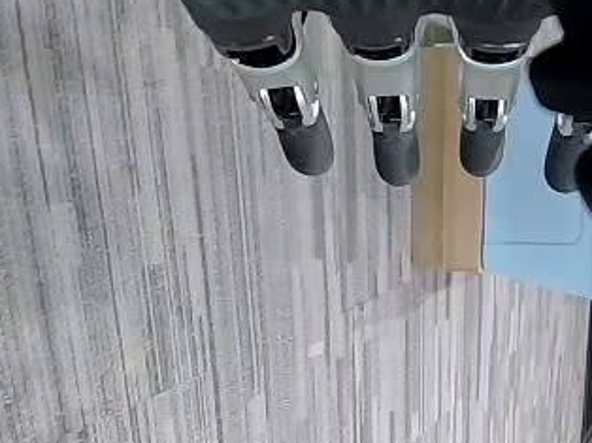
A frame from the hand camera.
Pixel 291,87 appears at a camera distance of 5.9 in.
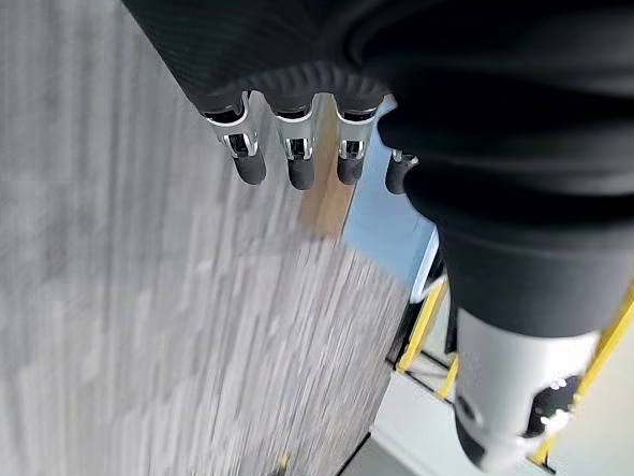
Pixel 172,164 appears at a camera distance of 24.6 in.
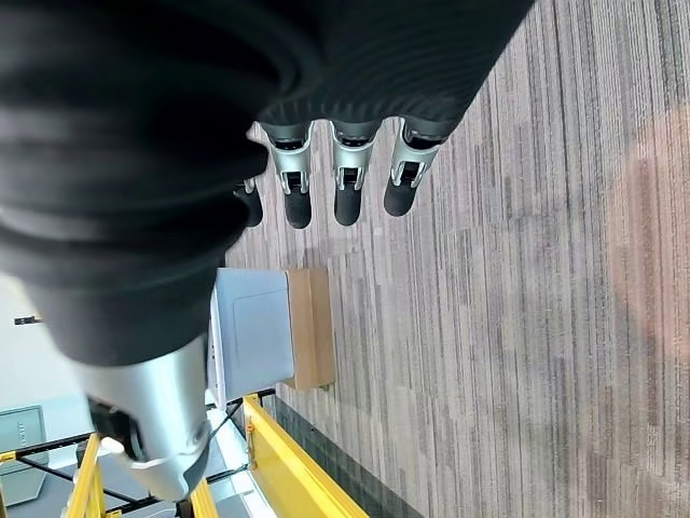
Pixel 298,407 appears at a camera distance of 59.3 in.
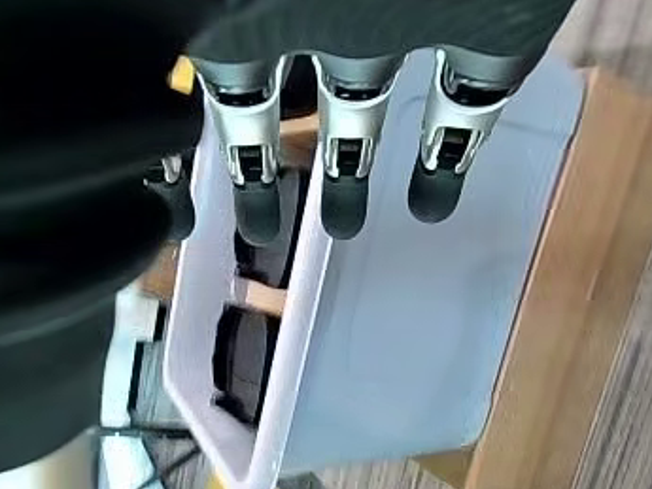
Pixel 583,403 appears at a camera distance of 24.7 in.
